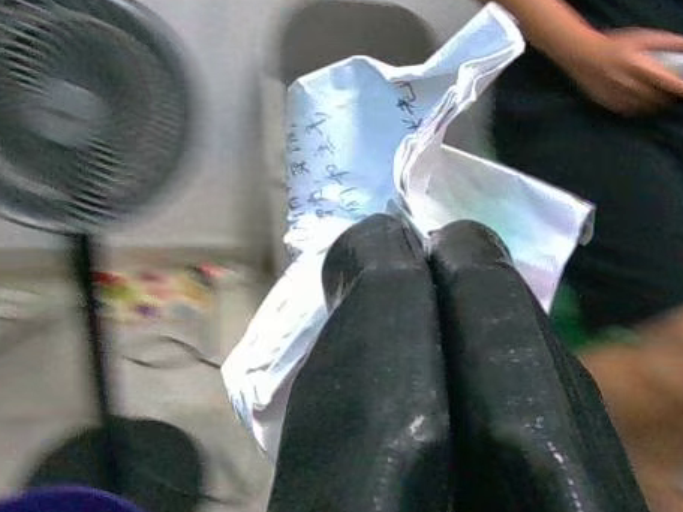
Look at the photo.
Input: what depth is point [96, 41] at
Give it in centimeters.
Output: 59.5 centimeters.
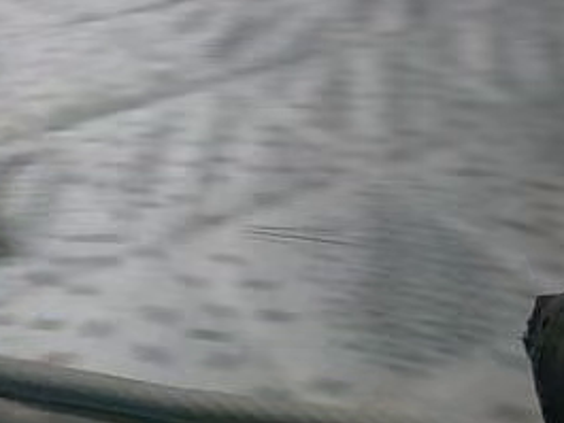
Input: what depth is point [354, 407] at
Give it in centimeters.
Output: 24.7 centimeters.
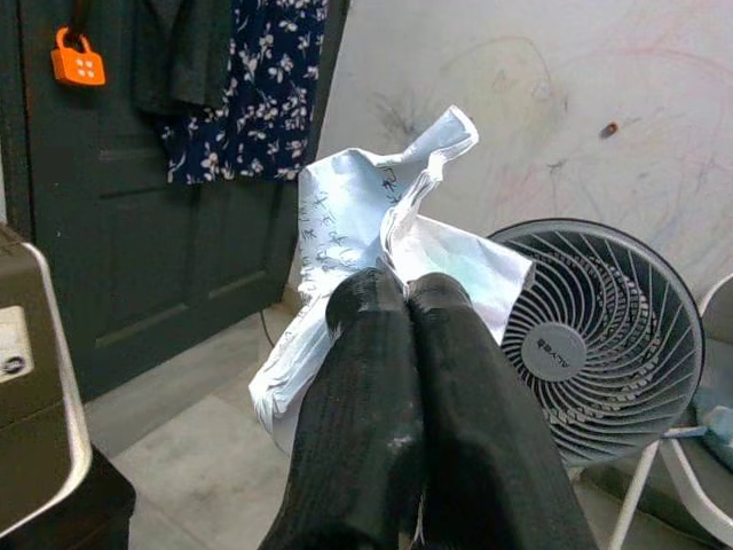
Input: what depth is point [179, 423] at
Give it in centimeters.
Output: 100.3 centimeters.
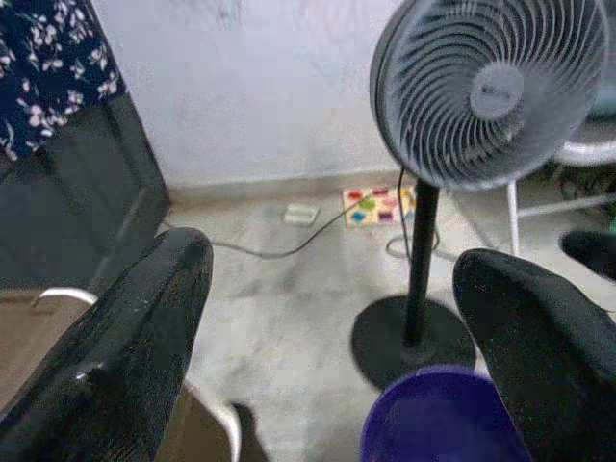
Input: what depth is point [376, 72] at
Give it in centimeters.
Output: 43.0 centimeters.
